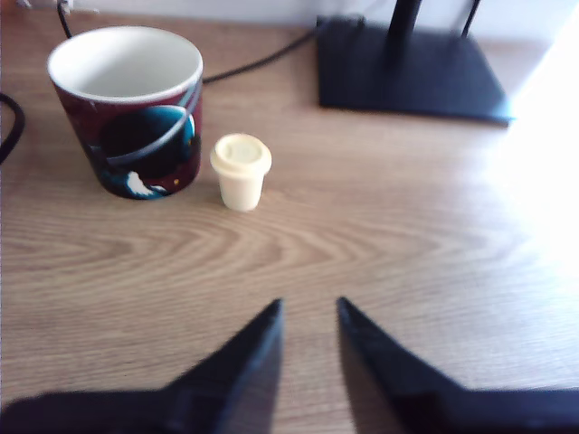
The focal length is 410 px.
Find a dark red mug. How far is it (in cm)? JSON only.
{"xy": [127, 108], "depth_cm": 21.2}
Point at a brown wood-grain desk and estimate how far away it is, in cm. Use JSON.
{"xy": [380, 235], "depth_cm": 27.2}
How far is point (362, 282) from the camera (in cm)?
24.5
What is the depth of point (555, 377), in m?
0.21
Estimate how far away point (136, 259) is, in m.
0.24
